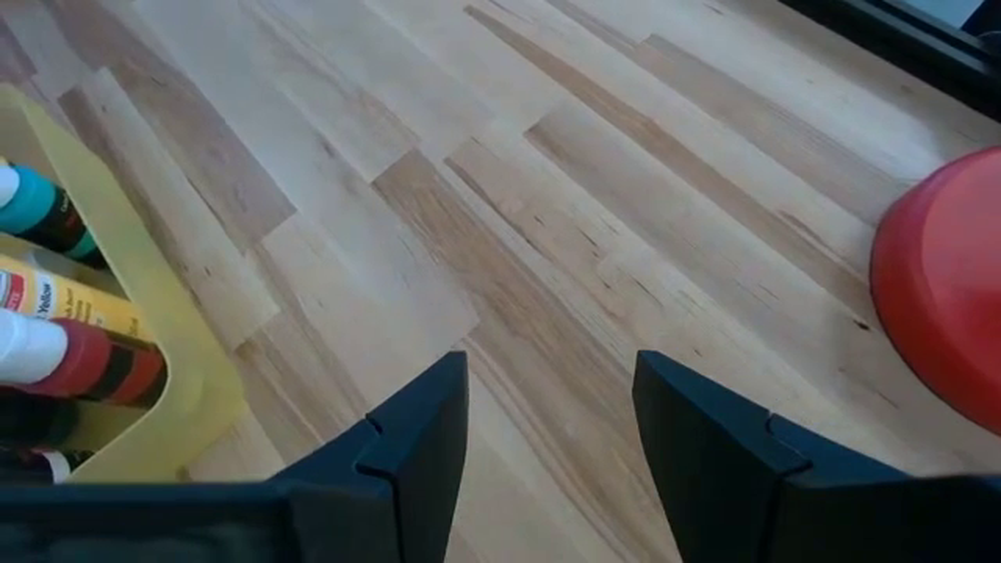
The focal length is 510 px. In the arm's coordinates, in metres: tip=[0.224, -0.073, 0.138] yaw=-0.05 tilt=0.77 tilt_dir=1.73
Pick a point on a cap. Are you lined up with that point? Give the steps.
Cap: pixel (33, 337)
Spot straight below the gripper: (591, 435)
Error right in the image ≈ -0.217 m
Error up in the image ≈ 0.030 m
Image right, in the arm's axes = (cos(yaw), sin(yaw)) = (cos(-0.05), sin(-0.05)) = (0.999, -0.050)
Image up, in the arm's axes = (-sin(yaw), cos(yaw)) = (0.050, 0.999)
Move = error right × image right + error up × image up = -0.217 × (0.999, -0.050) + 0.030 × (0.050, 0.999) = (-0.215, 0.041) m
New position = tip + move = (0.224, -0.073) + (-0.215, 0.041) = (0.009, -0.032) m
Length of the move = √((-0.215)² + 0.041²) = 0.219 m
Lined up (within 0.02 m)? 0.219 ≥ 0.02, so no
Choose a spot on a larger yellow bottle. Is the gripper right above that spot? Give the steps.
Larger yellow bottle: pixel (39, 294)
Spot straight below the gripper: (591, 435)
Error right in the image ≈ -0.239 m
Error up in the image ≈ 0.054 m
Image right, in the arm's axes = (cos(yaw), sin(yaw)) = (cos(-0.05), sin(-0.05)) = (0.999, -0.050)
Image up, in the arm's axes = (-sin(yaw), cos(yaw)) = (0.050, 0.999)
Move = error right × image right + error up × image up = -0.239 × (0.999, -0.050) + 0.054 × (0.050, 0.999) = (-0.236, 0.066) m
New position = tip + move = (0.224, -0.073) + (-0.236, 0.066) = (-0.012, -0.007) m
Length of the move = √((-0.236)² + 0.066²) = 0.245 m
Lined up (within 0.02 m)? 0.245 ≥ 0.02, so no
